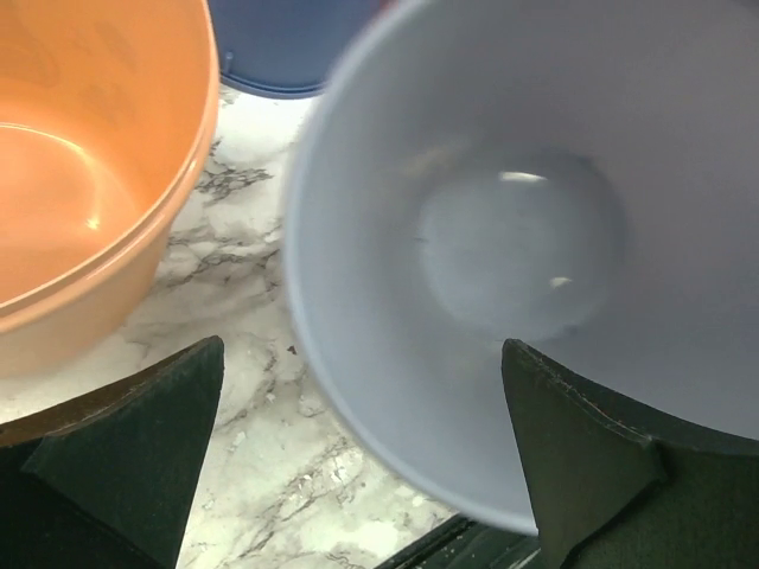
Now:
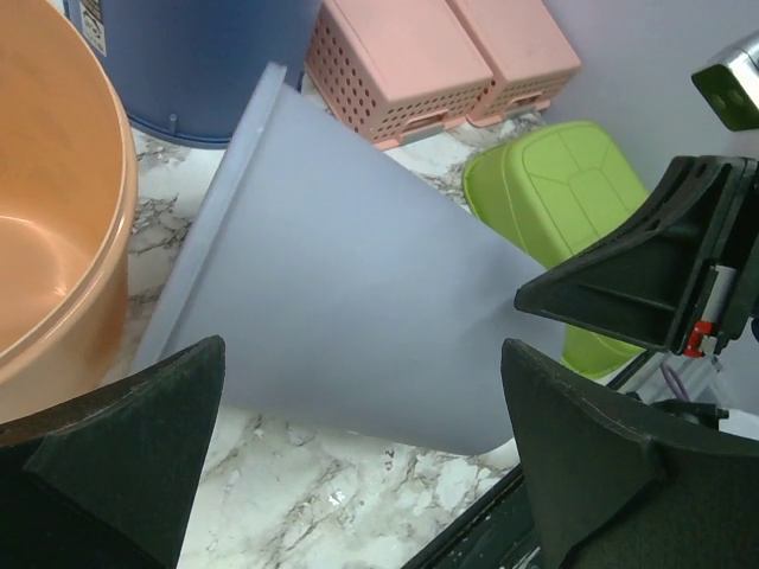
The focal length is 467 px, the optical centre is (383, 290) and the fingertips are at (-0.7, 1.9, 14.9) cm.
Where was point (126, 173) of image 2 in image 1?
[208, 107]
